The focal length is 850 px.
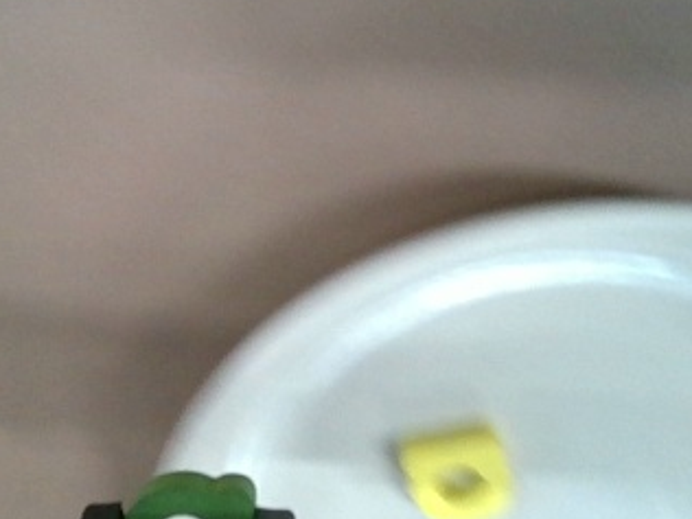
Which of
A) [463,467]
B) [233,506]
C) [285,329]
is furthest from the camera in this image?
[463,467]

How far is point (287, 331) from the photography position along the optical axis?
17.2cm

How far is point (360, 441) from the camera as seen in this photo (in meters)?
0.213

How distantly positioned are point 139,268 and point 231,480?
0.062 m

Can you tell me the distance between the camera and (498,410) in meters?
0.210

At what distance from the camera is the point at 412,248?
0.168 meters

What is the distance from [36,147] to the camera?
17.9 cm

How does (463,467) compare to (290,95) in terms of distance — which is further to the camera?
(463,467)

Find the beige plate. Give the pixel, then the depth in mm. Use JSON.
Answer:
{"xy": [266, 358], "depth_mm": 177}

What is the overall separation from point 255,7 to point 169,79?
2.3 cm

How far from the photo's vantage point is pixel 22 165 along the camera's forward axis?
181mm

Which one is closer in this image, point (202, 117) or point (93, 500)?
point (202, 117)

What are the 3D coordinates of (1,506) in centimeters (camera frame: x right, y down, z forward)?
(-9.5, 6.8, 22.4)

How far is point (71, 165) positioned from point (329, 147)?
5.7cm

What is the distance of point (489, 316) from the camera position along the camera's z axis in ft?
0.644

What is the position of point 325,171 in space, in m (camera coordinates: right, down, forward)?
(-0.005, -0.019, 0.185)

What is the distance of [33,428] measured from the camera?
0.212 m

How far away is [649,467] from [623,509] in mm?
14
